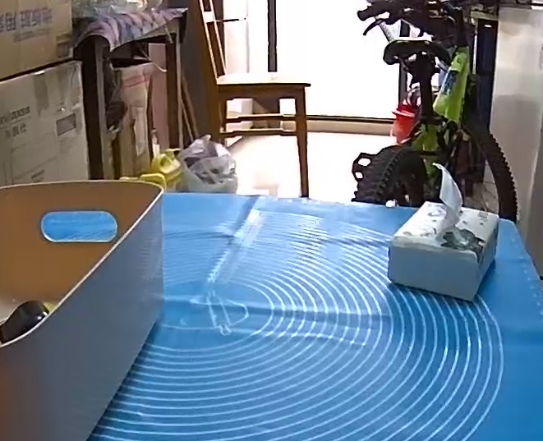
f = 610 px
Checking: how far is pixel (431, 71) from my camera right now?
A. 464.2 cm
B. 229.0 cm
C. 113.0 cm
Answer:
C.
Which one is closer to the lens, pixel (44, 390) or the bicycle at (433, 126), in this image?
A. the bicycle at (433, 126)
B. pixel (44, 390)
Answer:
B.
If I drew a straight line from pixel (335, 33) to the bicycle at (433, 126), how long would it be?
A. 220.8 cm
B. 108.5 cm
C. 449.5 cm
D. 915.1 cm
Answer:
A.
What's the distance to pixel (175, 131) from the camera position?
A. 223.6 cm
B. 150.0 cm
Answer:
A.
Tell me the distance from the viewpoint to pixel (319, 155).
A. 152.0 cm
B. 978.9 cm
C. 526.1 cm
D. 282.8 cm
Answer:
D.
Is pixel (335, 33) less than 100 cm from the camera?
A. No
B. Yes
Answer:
A.
